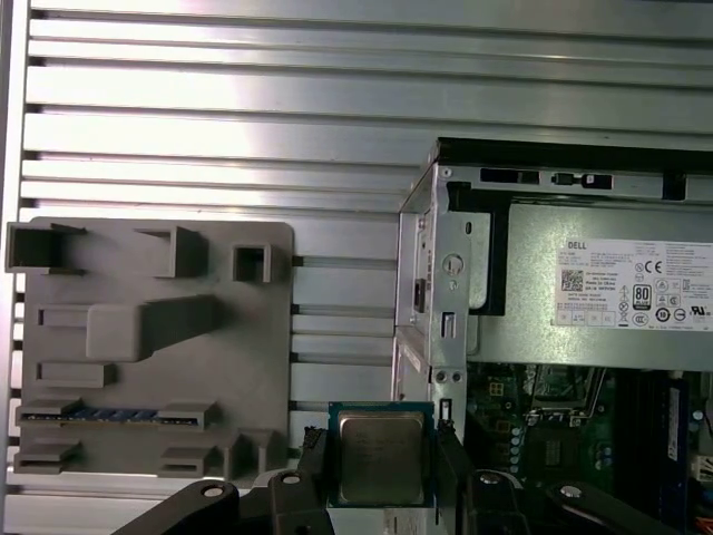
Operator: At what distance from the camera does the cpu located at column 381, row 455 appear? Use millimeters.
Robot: 150 millimeters
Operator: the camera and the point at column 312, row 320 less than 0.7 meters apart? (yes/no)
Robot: Yes
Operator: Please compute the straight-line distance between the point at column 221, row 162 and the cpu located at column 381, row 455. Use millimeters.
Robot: 294 millimeters
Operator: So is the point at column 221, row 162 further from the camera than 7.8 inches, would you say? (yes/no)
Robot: Yes
